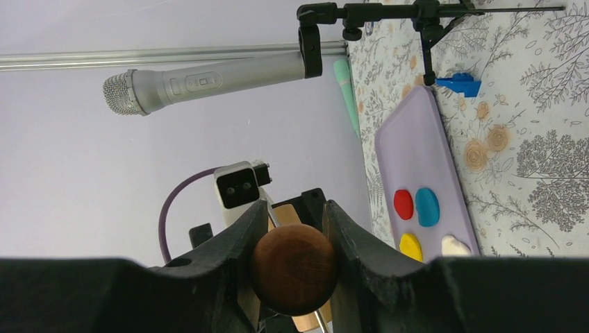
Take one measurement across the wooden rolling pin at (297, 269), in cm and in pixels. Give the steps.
Physical span ≈ 2.6 cm
Edges: (265, 304), (326, 238)
Apparent span = sqrt((326 - 265)^2 + (304 - 238)^2) = 90 px
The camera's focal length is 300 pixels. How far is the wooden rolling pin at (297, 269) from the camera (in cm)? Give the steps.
Depth = focal length * physical span / apparent span = 300 * 2.6 / 90 = 8.7 cm
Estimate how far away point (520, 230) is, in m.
0.312
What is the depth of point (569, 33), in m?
0.247
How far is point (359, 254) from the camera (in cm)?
8.1
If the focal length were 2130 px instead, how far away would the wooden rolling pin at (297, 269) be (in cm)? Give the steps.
Depth = focal length * physical span / apparent span = 2130 * 2.6 / 90 = 61.5 cm
